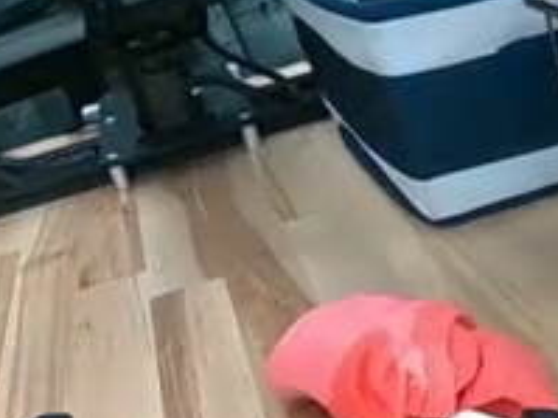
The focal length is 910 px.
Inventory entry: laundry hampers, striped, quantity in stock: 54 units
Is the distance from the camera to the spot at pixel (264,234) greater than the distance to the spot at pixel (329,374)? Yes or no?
yes

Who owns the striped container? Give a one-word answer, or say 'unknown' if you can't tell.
Unknown

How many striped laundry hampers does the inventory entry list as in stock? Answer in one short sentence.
The entry lists 54 units in stock.

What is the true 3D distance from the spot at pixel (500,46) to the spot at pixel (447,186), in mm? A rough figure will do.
84

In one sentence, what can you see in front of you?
A crumpled coral-pink cloth lies on a wood-plank floor near a navy and white striped container, with a dark frame and cables behind.

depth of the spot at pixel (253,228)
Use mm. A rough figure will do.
588

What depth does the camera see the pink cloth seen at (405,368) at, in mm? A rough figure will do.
338

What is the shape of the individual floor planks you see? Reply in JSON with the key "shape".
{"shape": "rectangular"}

